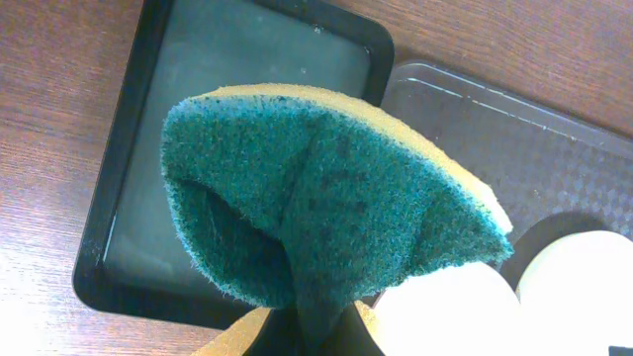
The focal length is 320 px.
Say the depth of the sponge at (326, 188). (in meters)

That's 0.064 m.

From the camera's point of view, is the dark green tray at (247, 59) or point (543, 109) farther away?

Point (543, 109) is further away.

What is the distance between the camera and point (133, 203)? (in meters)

About 0.264 m from the camera.

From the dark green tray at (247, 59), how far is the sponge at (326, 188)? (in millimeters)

Looks like 242 mm.

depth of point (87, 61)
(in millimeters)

That's 251 mm.

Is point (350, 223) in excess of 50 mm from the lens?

Yep.

